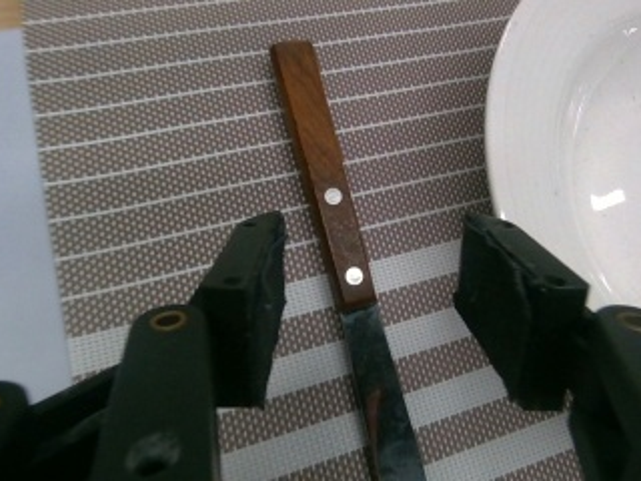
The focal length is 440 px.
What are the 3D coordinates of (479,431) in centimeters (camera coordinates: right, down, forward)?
(5.3, 6.4, 14.4)

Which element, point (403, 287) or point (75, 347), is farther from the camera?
point (403, 287)

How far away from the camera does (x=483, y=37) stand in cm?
18.5

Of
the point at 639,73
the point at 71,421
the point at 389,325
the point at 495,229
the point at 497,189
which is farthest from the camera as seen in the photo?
the point at 639,73

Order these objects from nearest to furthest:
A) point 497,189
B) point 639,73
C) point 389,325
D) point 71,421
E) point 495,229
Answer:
point 71,421, point 495,229, point 497,189, point 389,325, point 639,73

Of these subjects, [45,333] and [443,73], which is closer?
[45,333]

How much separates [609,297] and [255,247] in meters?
0.131

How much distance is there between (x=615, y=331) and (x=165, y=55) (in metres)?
0.165

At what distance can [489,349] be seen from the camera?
3.52 inches

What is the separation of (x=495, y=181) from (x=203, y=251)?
95mm

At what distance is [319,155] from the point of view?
0.492ft

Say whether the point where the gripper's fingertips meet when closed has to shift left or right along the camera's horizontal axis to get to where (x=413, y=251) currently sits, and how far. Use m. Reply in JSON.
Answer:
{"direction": "right", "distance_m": 0.021}

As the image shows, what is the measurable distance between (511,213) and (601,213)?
2.55 inches

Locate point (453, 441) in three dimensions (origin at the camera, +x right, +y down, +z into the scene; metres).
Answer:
(0.044, 0.066, 0.142)

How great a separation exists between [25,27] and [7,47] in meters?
0.010

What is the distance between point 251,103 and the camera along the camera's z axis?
6.40 inches

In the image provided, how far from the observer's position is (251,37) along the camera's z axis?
170 mm

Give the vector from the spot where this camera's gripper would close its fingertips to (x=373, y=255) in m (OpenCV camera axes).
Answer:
(0.007, -0.001, 0.042)

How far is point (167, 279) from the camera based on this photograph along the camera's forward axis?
142 mm

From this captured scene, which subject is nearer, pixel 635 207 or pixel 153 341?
pixel 153 341

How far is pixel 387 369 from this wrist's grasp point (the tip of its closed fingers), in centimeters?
4.5

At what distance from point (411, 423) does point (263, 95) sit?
0.416 feet

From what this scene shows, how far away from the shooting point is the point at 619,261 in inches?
6.37

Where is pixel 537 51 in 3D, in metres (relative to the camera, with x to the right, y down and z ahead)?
(0.073, -0.064, 0.144)

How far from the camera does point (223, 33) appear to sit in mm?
169

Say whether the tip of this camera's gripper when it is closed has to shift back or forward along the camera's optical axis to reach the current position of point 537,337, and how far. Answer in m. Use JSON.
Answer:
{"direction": "back", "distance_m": 0.037}

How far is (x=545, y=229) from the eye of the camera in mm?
131
